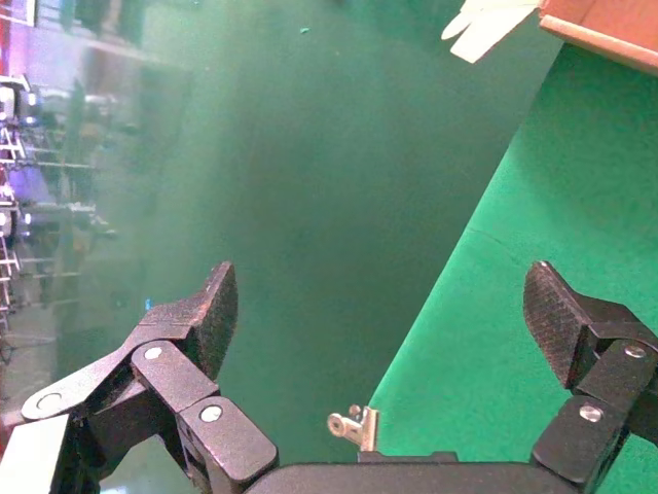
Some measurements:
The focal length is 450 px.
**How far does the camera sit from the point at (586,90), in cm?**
29.3 centimeters.

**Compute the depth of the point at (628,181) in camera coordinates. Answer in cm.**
28.0 centimeters.

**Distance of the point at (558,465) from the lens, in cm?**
7.1 centimeters.

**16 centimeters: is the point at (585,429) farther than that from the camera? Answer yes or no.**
No.

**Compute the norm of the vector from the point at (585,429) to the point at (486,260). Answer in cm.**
28.8 centimeters.

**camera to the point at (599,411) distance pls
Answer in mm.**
81 millimeters.

